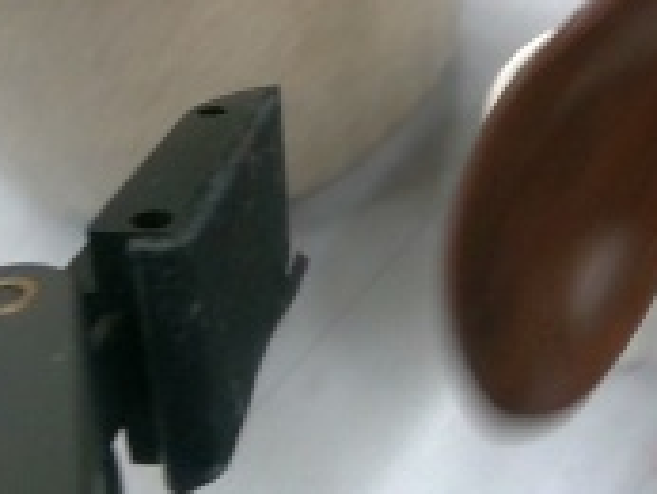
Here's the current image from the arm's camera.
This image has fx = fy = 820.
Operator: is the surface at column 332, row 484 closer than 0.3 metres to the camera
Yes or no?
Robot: Yes.
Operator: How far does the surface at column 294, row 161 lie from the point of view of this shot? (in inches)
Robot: 8.8 inches.
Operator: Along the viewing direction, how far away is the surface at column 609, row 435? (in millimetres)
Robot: 202 millimetres.
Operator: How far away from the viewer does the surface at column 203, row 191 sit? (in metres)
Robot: 0.087 metres.
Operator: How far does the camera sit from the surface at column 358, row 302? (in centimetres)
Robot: 23.7 centimetres.
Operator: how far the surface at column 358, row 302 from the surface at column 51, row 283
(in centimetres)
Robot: 15.9 centimetres.
